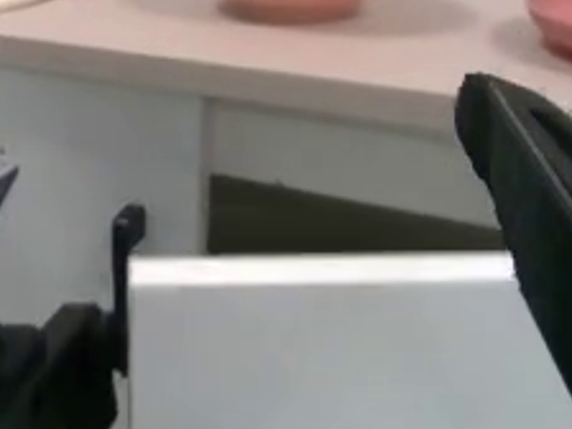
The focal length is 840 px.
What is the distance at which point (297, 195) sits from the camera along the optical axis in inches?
18.67

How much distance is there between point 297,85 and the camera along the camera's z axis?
43.9cm

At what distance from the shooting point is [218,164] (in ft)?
1.571

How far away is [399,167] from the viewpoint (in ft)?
1.472

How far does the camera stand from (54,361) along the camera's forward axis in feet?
1.002

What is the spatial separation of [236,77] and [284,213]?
0.273ft

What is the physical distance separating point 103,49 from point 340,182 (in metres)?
0.149

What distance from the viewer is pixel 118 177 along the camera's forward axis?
19.57 inches

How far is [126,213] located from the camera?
496mm

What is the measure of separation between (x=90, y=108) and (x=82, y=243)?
0.307ft

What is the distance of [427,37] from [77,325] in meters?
0.297

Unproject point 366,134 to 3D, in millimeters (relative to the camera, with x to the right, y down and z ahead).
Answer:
(38, -42, 444)

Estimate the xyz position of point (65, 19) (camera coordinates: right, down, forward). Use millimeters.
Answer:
(-140, -124, 512)

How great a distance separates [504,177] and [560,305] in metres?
0.020

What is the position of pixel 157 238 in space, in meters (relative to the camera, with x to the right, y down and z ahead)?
(-0.079, 0.015, 0.509)

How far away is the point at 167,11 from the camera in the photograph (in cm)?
55.2

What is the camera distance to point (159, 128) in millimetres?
474
